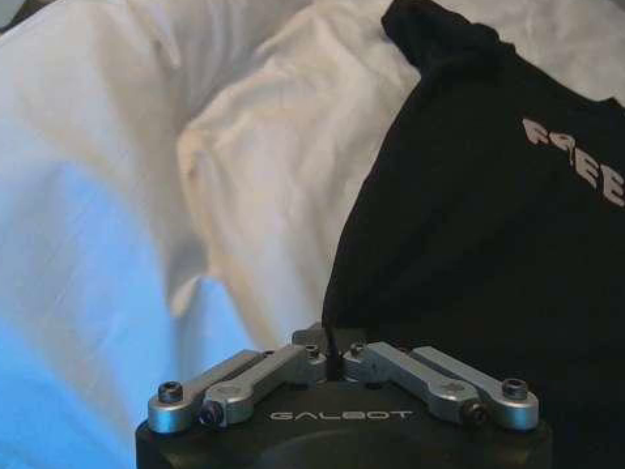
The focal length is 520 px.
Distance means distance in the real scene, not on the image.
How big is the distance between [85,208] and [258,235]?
0.119 metres

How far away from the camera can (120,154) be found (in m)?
0.295

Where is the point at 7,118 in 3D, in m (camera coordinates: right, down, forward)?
(-0.166, -0.063, 0.273)

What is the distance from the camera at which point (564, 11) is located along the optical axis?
1.137 m

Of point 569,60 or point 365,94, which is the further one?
point 569,60

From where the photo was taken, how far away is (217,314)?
0.979 ft

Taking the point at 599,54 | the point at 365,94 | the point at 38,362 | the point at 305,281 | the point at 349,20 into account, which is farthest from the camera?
the point at 599,54

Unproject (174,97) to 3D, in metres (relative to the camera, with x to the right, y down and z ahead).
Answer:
(-0.102, -0.102, 0.376)

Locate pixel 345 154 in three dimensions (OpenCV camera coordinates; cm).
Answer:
(2.7, -6.7, 43.1)

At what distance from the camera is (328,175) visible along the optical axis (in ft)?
1.339

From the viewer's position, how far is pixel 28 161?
266mm

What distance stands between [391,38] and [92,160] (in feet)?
1.451

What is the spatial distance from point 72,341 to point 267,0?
39.7 centimetres

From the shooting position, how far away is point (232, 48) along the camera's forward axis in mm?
447

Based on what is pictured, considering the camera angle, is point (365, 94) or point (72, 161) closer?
point (72, 161)

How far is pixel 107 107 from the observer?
0.308m

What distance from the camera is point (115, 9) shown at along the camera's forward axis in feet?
1.203

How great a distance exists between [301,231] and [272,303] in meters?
0.063

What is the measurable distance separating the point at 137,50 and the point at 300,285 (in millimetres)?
198

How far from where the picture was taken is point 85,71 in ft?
1.036

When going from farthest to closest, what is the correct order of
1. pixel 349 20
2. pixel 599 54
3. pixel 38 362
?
pixel 599 54 → pixel 349 20 → pixel 38 362

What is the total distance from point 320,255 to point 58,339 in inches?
6.66

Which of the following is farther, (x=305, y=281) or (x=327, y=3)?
(x=327, y=3)
